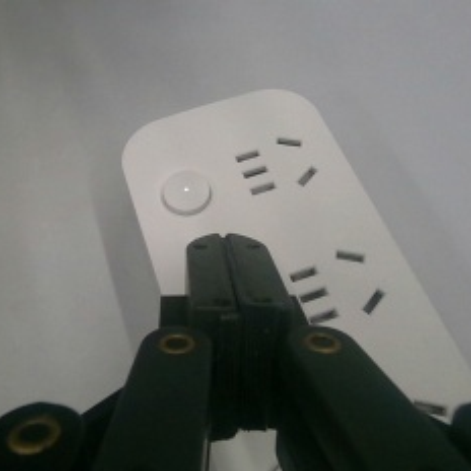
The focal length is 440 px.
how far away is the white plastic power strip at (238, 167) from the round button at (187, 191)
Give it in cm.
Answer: 1.8 cm
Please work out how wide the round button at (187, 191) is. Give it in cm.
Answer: 1.4 cm
